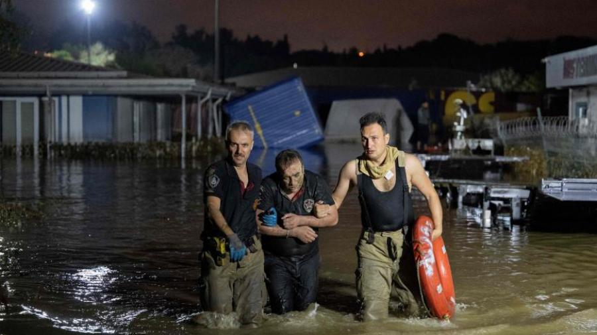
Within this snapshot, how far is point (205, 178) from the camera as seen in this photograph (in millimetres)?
6609

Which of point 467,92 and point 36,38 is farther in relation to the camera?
point 36,38

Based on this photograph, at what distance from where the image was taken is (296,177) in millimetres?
6738

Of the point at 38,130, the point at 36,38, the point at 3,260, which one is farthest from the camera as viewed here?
the point at 36,38

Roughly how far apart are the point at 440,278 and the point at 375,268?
1.67 feet

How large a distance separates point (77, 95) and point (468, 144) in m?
16.6

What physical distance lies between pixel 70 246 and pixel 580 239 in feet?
22.5

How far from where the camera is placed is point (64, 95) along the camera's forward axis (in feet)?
106

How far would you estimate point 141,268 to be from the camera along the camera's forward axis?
9.95 metres

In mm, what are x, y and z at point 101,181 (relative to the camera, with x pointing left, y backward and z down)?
(4618, -20750, 326)

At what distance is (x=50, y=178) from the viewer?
21281 millimetres

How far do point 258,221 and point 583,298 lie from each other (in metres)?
3.47

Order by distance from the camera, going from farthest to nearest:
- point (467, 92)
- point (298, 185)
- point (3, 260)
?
point (467, 92) → point (3, 260) → point (298, 185)

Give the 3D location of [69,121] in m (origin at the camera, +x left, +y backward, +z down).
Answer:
(8.33, -32.31, -1.69)

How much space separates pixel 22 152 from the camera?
102ft

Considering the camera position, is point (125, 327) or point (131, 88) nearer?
point (125, 327)

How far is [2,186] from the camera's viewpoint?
1877 centimetres

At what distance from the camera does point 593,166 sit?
15445 millimetres

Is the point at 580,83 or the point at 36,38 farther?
the point at 36,38

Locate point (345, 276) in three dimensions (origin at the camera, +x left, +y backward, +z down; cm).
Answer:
(-50, -955, 118)

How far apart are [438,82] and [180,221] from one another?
48.9 metres

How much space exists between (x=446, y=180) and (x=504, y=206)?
1827 mm

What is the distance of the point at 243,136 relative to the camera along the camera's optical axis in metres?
6.59
